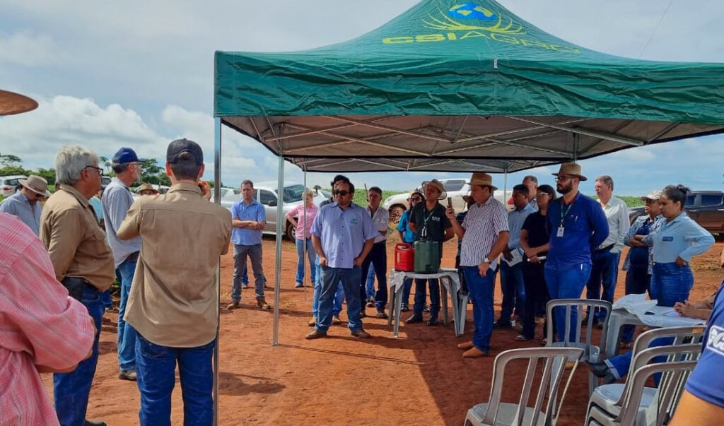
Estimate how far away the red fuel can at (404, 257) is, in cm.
567.6
